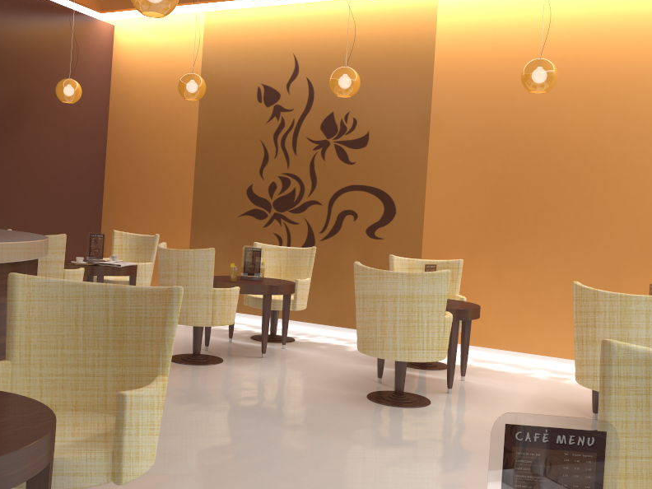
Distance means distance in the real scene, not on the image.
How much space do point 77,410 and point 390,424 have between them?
94.6 inches

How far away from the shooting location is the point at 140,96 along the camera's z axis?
9.68 m

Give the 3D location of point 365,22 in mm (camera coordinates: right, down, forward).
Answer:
(446, -2526, 8243)

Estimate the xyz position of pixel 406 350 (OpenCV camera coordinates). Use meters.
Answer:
(0.57, 0.74, 5.20)

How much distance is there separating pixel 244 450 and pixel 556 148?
187 inches

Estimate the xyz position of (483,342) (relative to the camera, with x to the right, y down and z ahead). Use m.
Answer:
(1.63, 1.01, 7.66)

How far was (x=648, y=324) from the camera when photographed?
4.46 metres

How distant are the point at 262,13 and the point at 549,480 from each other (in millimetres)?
8354

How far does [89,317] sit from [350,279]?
17.9ft

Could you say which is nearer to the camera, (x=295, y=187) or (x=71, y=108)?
(x=295, y=187)

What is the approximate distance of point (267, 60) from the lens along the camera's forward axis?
28.9ft

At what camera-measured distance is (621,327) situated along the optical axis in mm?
4524

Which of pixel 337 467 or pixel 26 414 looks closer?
pixel 26 414

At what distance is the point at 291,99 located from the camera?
8.66m

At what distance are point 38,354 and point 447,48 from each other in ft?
19.8

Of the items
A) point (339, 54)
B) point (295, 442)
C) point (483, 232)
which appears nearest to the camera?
point (295, 442)

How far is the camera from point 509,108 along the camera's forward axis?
7536 mm

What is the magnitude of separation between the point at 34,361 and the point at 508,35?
20.1 ft

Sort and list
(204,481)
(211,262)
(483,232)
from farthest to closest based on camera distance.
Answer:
(483,232), (211,262), (204,481)

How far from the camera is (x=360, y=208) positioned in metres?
8.27

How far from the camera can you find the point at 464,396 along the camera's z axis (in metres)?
5.81

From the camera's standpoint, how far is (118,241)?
893cm

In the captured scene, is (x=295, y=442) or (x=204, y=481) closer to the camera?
(x=204, y=481)
